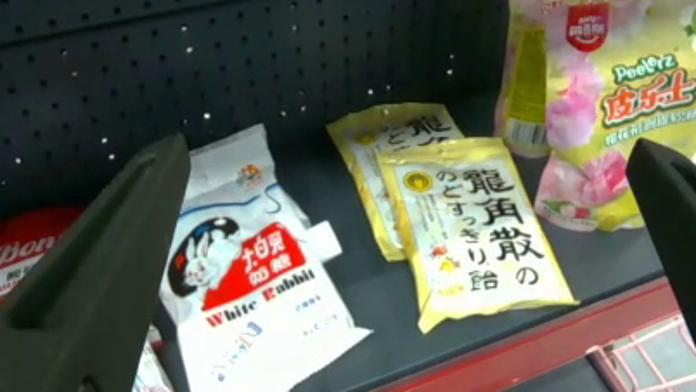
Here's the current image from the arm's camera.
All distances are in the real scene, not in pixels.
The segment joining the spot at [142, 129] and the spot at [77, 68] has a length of 3.2 inches.
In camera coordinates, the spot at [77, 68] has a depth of 18.9 inches.
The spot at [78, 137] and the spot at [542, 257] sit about 16.7 inches from each other.
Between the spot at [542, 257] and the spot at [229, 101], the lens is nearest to the spot at [542, 257].
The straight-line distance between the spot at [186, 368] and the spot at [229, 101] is 10.0 inches.
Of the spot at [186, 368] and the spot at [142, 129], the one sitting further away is the spot at [142, 129].
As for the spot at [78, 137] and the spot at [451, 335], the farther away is the spot at [78, 137].
